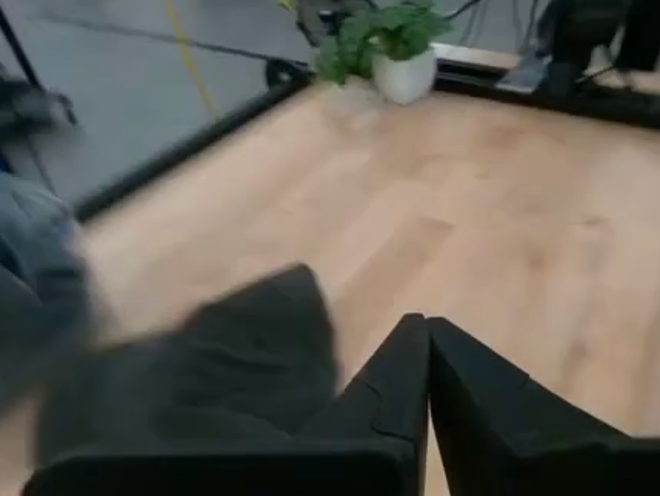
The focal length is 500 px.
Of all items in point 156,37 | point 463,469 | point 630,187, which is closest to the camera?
point 463,469

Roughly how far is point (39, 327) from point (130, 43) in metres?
3.84

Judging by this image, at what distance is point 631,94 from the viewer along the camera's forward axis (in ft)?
2.02

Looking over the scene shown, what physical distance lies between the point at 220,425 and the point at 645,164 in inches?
20.52

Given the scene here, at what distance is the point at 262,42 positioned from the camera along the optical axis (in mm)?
3606

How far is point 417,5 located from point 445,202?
0.940 ft

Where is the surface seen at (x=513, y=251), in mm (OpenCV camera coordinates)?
(171, 4, 451)

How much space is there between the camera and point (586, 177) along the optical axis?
52.5cm

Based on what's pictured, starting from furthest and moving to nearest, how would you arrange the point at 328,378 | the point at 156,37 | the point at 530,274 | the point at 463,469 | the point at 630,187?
the point at 156,37 > the point at 630,187 > the point at 530,274 > the point at 328,378 > the point at 463,469

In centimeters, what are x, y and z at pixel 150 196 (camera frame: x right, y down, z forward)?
(-20.2, -5.9, 58.4)

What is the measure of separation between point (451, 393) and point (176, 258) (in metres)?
0.45

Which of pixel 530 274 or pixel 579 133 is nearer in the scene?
pixel 530 274

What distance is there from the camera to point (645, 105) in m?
0.59

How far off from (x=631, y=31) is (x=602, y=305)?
0.68 metres

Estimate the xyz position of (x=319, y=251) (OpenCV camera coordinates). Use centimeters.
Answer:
(-0.9, 0.4, 48.1)

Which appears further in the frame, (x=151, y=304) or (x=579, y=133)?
(x=579, y=133)

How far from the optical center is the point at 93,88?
10.449ft

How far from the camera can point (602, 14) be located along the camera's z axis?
552mm

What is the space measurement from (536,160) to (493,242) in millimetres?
159

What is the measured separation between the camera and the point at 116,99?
3.04 metres

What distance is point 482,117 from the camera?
2.127 feet

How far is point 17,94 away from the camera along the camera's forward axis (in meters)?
2.71

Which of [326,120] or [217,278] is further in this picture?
[326,120]
